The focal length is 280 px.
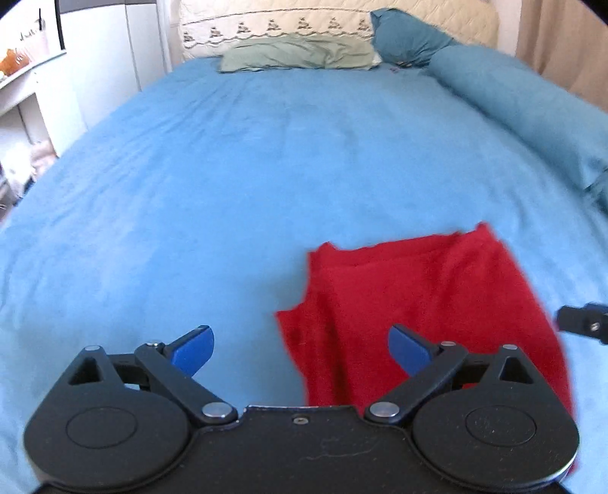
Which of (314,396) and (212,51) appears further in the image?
(212,51)

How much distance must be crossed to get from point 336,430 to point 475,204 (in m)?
0.374

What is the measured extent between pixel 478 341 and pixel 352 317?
0.103 meters

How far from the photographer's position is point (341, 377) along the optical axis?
16.9 cm

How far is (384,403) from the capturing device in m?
0.060

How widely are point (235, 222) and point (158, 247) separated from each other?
8.9 centimetres

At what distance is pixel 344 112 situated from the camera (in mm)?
539

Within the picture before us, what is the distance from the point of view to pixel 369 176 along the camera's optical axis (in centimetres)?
36.3

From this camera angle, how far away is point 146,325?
210 millimetres

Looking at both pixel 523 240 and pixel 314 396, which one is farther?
pixel 523 240

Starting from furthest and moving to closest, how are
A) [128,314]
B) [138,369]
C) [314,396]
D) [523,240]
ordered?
[523,240] > [128,314] > [314,396] > [138,369]

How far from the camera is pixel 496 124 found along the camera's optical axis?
54.2 centimetres

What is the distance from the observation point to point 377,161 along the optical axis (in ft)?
1.286

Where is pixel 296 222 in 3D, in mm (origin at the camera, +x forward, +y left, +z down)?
(295, 5, -36)

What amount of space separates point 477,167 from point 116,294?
542mm

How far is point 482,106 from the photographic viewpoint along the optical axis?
598 mm

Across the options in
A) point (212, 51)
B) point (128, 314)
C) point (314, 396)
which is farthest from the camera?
point (212, 51)

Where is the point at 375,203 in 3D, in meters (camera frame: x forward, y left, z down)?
(0.321, -0.088, -0.064)

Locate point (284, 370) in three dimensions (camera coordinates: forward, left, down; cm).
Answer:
(18.9, 1.2, 8.1)

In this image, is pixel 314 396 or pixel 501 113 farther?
pixel 501 113

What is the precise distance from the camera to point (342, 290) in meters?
0.206

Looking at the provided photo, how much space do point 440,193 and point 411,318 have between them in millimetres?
225

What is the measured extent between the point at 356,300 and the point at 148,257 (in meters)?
0.212
